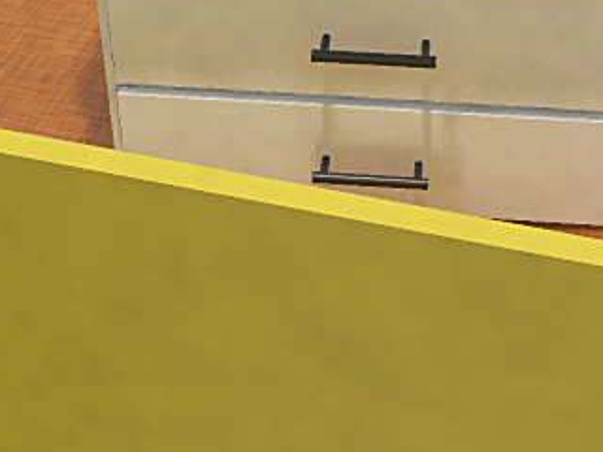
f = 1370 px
For the surface at (100, 106) and the surface at (140, 100), whose distance to the camera is larger?
the surface at (100, 106)

If you measured straight from the surface at (97, 362) to the surface at (481, 125) with a ruler, what would you get?
0.53 metres

Give me the depth of the surface at (455, 81).
1.22 metres

How far away from the viewer does the surface at (260, 112) sit?
1.26 metres

How far would I have to move to get from the surface at (140, 100) to the surface at (455, 81) in a straight line?
0.29 metres

